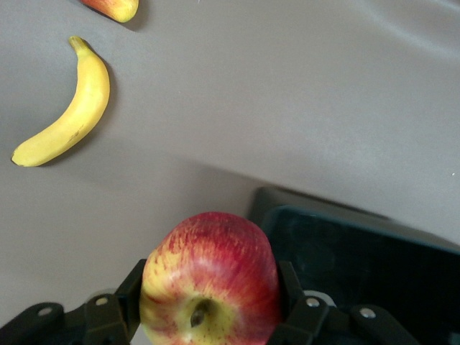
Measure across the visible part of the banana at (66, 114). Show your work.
Actual span ~ 16.4 cm
Opposite edges: (43, 163), (96, 54)
Span in pixels = sqrt((96 - 43)**2 + (163 - 54)**2) = 121 px
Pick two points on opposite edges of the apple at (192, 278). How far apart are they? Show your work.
Actual span ~ 6.3 cm
Opposite edges: (142, 278), (277, 278)
Span in pixels = 277 - 142 = 135 px
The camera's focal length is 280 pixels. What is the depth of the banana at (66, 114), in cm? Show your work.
Distance = focal length * actual span / span in pixels = 280 * 16.4 / 121 = 38.0 cm
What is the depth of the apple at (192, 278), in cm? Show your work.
Distance = focal length * actual span / span in pixels = 280 * 6.3 / 135 = 13.1 cm
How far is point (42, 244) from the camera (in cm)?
43.1
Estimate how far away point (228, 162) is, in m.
0.43
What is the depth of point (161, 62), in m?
0.39
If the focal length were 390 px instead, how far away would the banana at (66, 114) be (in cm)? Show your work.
Distance = focal length * actual span / span in pixels = 390 * 16.4 / 121 = 52.9 cm
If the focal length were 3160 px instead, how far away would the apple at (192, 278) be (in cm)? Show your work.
Distance = focal length * actual span / span in pixels = 3160 * 6.3 / 135 = 147.5 cm
